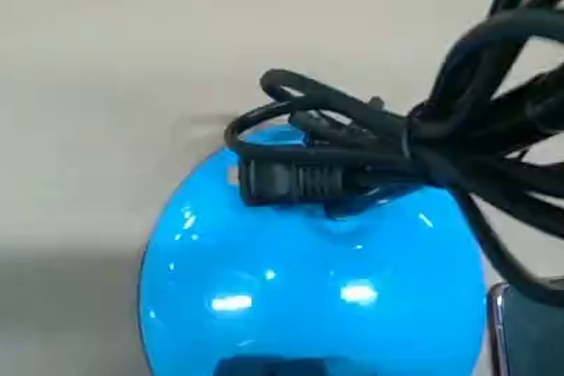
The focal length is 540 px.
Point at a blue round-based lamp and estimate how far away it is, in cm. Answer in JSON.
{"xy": [374, 293], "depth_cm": 21.4}
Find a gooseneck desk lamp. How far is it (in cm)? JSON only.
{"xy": [321, 239], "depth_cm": 20.5}
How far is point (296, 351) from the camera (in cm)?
20.5
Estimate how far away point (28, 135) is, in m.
0.20
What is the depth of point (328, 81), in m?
0.23
